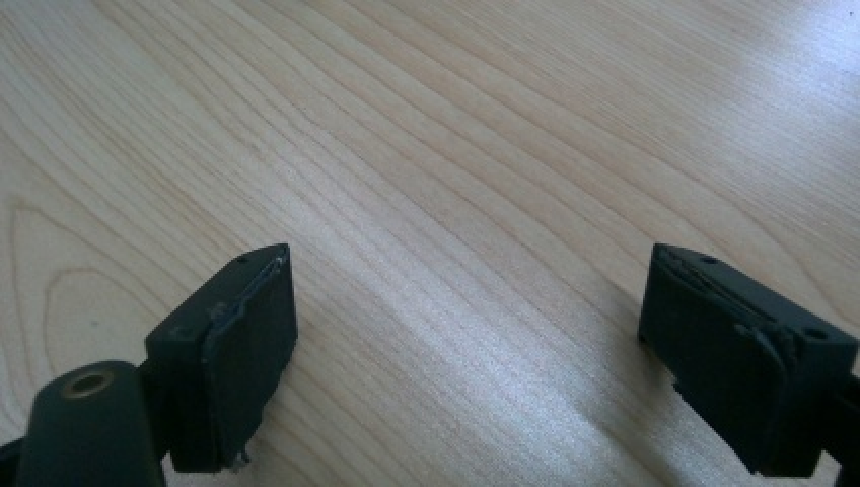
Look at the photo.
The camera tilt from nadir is 28 degrees.
